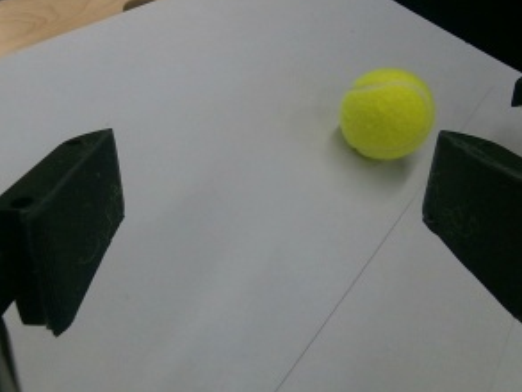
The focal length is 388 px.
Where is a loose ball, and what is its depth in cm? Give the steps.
Location: (387, 111)
Opposite edges: (339, 114), (433, 114)
Size in pixels = 433 - 339 = 94 px
True size ~ 6.4 cm
Depth = focal length * true size / size in pixels = 388 * 6.4 / 94 = 26.4 cm
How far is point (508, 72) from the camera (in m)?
0.439
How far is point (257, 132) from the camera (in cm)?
29.8
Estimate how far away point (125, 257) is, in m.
0.217
